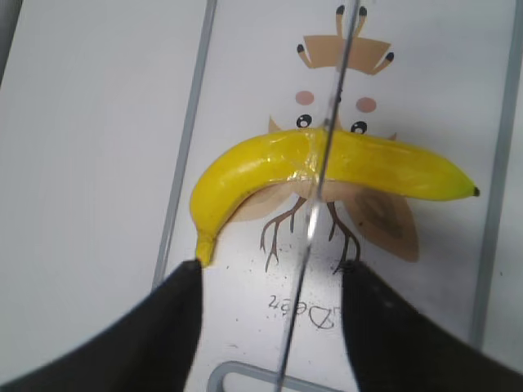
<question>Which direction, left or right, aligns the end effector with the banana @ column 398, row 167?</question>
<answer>right</answer>
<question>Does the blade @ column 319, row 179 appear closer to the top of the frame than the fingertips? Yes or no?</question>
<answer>Yes.</answer>
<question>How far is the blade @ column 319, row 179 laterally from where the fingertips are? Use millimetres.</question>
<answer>32 to the right</answer>
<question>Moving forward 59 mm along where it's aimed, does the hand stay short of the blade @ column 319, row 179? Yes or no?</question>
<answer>Yes.</answer>
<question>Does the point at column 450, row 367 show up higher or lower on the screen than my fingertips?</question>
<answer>Lower.</answer>
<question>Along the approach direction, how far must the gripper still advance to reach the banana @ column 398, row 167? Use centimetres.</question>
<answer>12.8</answer>
